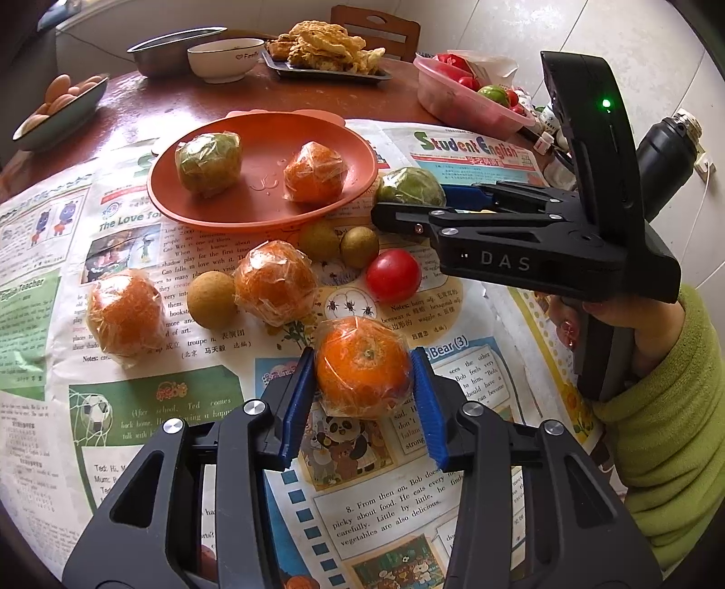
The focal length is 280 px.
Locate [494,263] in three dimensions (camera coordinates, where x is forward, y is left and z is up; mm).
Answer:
(105, -54, 11)

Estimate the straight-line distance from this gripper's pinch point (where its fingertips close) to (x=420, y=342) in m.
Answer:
0.04

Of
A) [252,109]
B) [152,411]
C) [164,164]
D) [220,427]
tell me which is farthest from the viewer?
[252,109]

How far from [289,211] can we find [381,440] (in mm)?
142

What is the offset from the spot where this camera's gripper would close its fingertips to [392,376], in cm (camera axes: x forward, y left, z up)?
(-2.8, -1.2, 0.2)

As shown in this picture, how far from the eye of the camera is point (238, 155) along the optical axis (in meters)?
0.15

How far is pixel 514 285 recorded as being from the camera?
0.342ft

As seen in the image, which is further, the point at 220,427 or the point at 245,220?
the point at 245,220

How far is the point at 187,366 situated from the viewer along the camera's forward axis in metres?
0.11

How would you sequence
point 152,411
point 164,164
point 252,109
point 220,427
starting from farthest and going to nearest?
point 252,109 > point 164,164 > point 152,411 > point 220,427

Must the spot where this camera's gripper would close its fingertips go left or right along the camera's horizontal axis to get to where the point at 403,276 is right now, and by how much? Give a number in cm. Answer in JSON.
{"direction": "right", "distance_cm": 2.1}

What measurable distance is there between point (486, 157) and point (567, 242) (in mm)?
271

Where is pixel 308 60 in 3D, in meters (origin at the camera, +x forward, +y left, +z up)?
(0.336, 0.089, 0.376)

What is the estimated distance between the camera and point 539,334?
0.18 metres

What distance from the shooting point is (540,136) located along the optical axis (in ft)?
1.44

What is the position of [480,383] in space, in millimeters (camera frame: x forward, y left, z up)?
(143, -67, -53)

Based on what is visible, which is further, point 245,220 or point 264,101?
point 264,101

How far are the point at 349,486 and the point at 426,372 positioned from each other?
0.206ft

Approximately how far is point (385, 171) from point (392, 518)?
9.49 inches

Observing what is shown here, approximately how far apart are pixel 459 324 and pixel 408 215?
7.1 centimetres

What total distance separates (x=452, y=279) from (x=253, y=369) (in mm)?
132

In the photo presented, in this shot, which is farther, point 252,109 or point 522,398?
point 252,109

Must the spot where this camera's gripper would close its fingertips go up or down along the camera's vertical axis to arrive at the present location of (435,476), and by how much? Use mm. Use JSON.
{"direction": "down", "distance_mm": 56}

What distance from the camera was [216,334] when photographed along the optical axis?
0.12 metres

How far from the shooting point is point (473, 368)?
0.482 feet

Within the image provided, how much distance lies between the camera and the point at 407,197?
163mm

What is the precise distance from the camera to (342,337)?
0.11 metres
